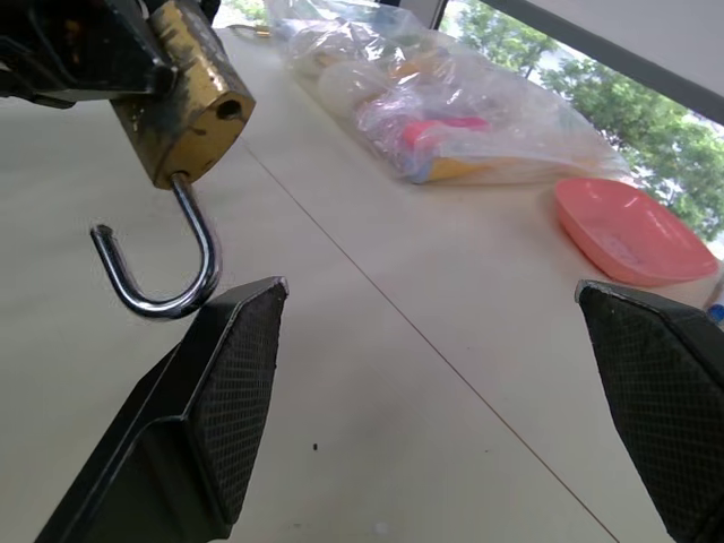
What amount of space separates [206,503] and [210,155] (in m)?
0.066

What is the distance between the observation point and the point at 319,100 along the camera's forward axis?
1.606 feet

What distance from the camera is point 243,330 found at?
7.4 cm

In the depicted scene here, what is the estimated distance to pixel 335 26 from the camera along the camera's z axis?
20.04 inches

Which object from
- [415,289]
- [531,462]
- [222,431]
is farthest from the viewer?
[415,289]

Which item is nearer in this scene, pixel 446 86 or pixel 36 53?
pixel 36 53

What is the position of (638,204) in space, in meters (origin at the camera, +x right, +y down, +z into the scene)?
(0.303, -0.072, 0.474)

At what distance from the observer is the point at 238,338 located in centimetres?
7.2

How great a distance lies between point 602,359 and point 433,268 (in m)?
0.262

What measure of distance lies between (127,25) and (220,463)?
7.8 centimetres

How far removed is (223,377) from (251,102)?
0.182ft

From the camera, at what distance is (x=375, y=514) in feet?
0.651

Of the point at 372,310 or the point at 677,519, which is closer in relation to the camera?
the point at 677,519

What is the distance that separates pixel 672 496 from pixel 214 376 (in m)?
0.071

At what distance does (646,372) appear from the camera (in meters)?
0.074

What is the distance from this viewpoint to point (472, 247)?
1.268 ft

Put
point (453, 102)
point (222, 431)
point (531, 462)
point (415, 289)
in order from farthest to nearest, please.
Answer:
point (453, 102), point (415, 289), point (531, 462), point (222, 431)

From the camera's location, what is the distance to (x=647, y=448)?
7.3cm

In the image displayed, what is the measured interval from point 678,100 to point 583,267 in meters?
0.300

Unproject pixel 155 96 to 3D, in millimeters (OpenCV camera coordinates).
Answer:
(-39, -34, 86)

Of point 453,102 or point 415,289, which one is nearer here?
point 415,289

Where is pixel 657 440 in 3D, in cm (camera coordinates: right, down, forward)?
(4.8, 2.7, 7.1)

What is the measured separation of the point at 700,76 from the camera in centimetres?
51.9
